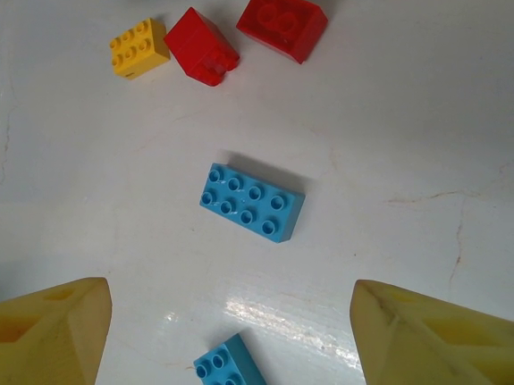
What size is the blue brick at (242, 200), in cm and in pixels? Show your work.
Actual span ~ 6.6 cm
Opposite edges: (204, 186), (296, 220)
Apparent span = sqrt((296 - 204)**2 + (220 - 186)**2) = 98 px
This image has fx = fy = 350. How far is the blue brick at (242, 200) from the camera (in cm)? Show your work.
Distance from the camera = focal length * actual span / apparent span = 350 * 6.6 / 98 = 23.6 cm
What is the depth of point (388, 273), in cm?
19.7
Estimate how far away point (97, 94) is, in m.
0.34
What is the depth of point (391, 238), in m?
0.20
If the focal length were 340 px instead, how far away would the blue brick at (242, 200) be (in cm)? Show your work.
Distance from the camera = focal length * actual span / apparent span = 340 * 6.6 / 98 = 22.9 cm
